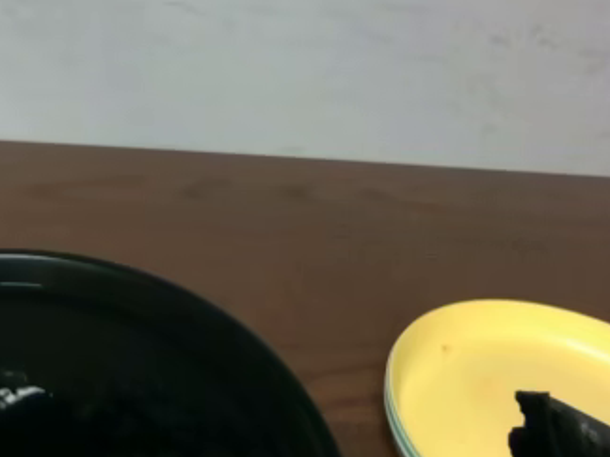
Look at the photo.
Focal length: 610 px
(1) Depth estimate for pixel (364,446), please.
a) 16.4 centimetres
b) 32.1 centimetres
c) 62.7 centimetres
Solution: b
(2) What's the depth to pixel (4,277)?
a) 37.0 centimetres
b) 9.5 centimetres
c) 18.8 centimetres
Solution: a
(3) Distance of pixel (236,40) relative to pixel (522,94)?
a) 16.6 centimetres
b) 29.1 centimetres
Solution: b
(4) For pixel (330,405) and pixel (236,40), whose distance to the camera is larger?
a) pixel (330,405)
b) pixel (236,40)
Solution: b
(5) Quick one: depth of pixel (522,94)?
a) 65.0 centimetres
b) 30.9 centimetres
c) 14.7 centimetres
d) 136.4 centimetres
Solution: a
(6) Please compute the straight-line distance between pixel (330,405) and pixel (4,277).
a) 45.5 centimetres
b) 94.7 centimetres
c) 10.5 centimetres
d) 21.9 centimetres
Solution: d
(7) Along the viewing direction, how far away is pixel (364,151)?
a) 172.1 centimetres
b) 280.1 centimetres
c) 65.0 centimetres
d) 105.8 centimetres
Solution: c
(8) How far is pixel (266,57) from where the picture was taken?
a) 27.8 centimetres
b) 58.0 centimetres
Solution: b
